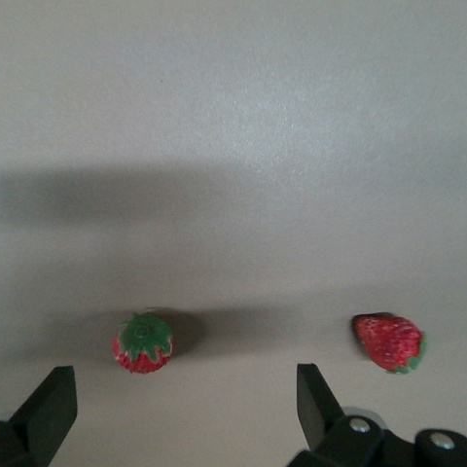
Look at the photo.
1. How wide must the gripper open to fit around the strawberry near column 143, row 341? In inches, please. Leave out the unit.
1.2
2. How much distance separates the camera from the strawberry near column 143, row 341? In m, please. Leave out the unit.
0.202
